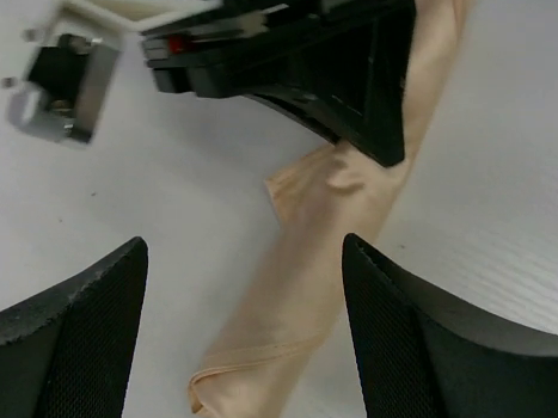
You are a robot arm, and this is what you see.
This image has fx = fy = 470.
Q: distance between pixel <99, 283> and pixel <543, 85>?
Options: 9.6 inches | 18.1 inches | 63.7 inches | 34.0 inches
9.6 inches

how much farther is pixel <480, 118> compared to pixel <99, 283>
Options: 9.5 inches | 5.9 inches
5.9 inches

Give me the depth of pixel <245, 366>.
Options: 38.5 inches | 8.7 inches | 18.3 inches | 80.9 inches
8.7 inches

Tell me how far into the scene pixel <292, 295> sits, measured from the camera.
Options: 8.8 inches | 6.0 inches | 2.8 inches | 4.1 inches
8.8 inches

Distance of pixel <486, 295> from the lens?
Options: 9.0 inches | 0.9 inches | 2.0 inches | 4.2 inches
9.0 inches

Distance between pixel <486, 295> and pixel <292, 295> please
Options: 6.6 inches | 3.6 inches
3.6 inches

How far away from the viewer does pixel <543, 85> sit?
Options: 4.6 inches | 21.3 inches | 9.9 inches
9.9 inches

